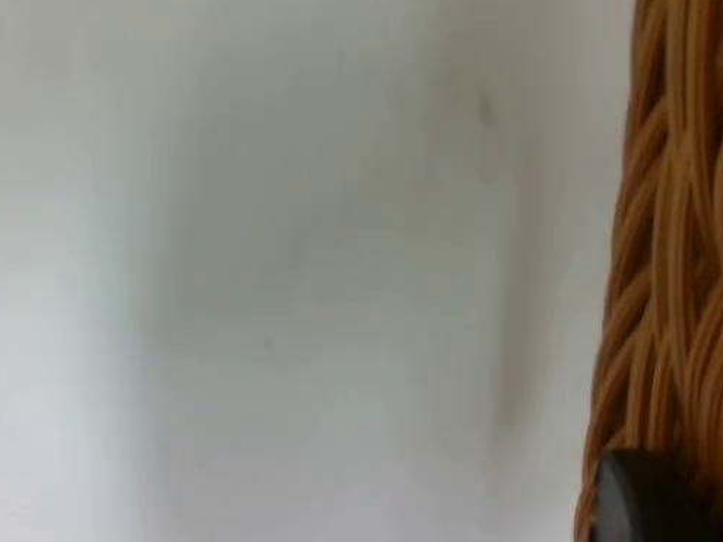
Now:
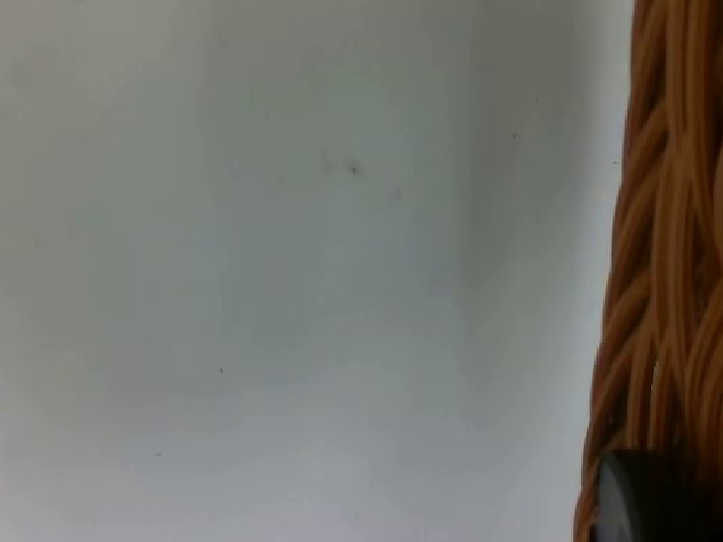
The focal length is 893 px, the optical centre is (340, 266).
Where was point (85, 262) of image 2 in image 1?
[128, 146]
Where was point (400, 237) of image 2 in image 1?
[519, 224]
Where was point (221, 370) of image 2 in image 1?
[269, 347]
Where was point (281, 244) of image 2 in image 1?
[379, 193]
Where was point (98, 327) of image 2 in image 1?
[124, 246]
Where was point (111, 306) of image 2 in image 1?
[148, 219]
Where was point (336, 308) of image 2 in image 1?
[426, 298]
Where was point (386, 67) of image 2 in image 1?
out of view
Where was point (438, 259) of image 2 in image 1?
[555, 264]
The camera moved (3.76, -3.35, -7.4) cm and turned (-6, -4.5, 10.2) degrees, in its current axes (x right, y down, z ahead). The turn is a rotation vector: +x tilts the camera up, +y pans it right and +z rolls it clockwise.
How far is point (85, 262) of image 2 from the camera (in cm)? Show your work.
Same point in image 1: (128, 146)
Lens distortion: small
With the camera's turn undone = (128, 146) rotated by (6, 4.5, -10.2) degrees = (171, 86)
Shift in y = 86 - 262 = -176 px
Pixels from centre = 86 - 266 = -180 px
Depth = (focal length * move down - pixels from centre * move ahead) / shift = (893 * (-3.35) - (-180) * (-7.4)) / (-176) = (-2991.55 - 1332) / (-176) = -4323.55 / (-176) = 24.6 cm
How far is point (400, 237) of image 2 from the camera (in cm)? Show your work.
Same point in image 1: (519, 224)
Lens distortion: small
With the camera's turn undone = (519, 224) rotated by (6, 4.5, -10.2) degrees = (577, 90)
Shift in x = 577 - 400 = 177 px
Pixels from centre = 577 - 340 = 237 px
Depth = (focal length * move right - pixels from centre * move ahead) / shift = (893 * 3.76 - 237 * (-7.4)) / 177 = (3357.68 - (-1753.8)) / 177 = 5111.48 / 177 = 28.9 cm
